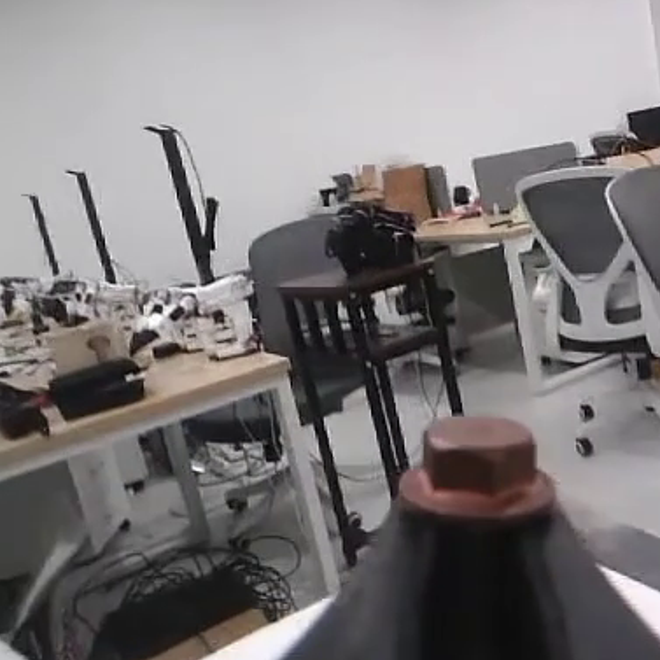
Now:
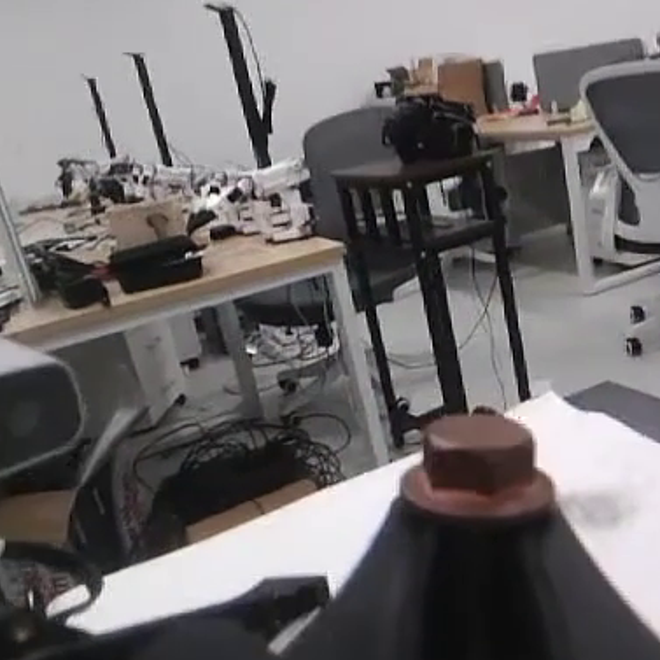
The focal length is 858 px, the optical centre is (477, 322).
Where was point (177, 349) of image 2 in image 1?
[121, 473]
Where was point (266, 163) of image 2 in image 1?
[210, 280]
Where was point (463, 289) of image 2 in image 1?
[411, 395]
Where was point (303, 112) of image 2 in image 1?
[247, 225]
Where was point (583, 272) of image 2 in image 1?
[532, 371]
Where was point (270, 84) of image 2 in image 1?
[212, 201]
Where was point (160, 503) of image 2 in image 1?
[101, 642]
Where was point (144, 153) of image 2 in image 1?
[87, 270]
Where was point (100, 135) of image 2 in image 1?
[43, 252]
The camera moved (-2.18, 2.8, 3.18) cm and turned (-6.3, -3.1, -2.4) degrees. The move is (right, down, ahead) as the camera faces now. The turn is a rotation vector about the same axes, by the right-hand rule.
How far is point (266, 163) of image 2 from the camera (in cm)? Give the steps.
In image 1: (210, 280)
Lens distortion: small
Without the rotation = (210, 280) rotated by (6.3, 3.1, 2.4) degrees = (261, 176)
Disparity in y = 176 - 163 = 13 px
Pixels from centre = 176 - 322 = -146 px
Depth = (focal length · move down - pixels from centre · move ahead) / disparity = (858 · 2.8 - (-146) · 3.18) / 13 = (2402.4 - (-464.28)) / 13 = 2866.68 / 13 = 220.5 cm
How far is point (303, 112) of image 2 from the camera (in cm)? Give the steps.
In image 1: (247, 225)
Lens distortion: small
Without the rotation = (247, 225) rotated by (6.3, 3.1, 2.4) degrees = (298, 121)
Disparity in y = 121 - 112 = 9 px, too small to triangulate
Depth ≈ 497.7 cm
